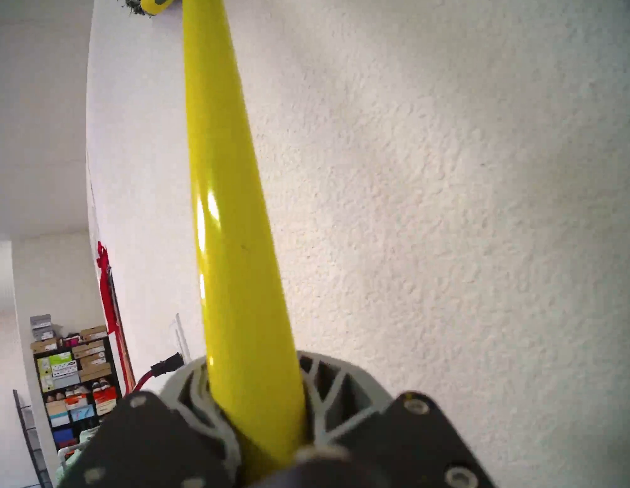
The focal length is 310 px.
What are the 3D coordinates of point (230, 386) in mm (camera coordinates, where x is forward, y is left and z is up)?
(75, 21, -37)

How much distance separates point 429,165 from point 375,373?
0.408 ft

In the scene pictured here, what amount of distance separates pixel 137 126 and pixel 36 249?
3477 mm

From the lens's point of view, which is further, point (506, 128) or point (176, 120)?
point (176, 120)

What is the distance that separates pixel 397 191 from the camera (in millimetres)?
164

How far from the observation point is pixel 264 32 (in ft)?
0.76

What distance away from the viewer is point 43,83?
1.62 meters

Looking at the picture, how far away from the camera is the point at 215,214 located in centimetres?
9.0

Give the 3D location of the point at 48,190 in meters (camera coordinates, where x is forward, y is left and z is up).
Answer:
(2.461, 2.531, 0.541)

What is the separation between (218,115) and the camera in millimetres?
97

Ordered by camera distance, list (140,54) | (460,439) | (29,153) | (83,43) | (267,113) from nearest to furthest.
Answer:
(460,439) < (267,113) < (140,54) < (83,43) < (29,153)

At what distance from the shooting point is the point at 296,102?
0.701 ft

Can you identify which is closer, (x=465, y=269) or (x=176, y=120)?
(x=465, y=269)

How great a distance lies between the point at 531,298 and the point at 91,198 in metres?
2.85

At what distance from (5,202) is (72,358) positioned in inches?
64.80

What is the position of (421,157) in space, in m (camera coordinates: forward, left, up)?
(0.151, -0.052, 0.042)

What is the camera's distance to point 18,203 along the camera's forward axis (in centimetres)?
238.2

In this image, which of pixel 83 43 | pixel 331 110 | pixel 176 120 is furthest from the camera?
pixel 83 43

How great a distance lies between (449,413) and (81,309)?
364.3 centimetres

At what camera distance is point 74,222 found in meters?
3.04

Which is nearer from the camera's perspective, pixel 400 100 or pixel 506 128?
pixel 506 128

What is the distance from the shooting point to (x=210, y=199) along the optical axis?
91 millimetres

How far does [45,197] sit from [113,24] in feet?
8.73
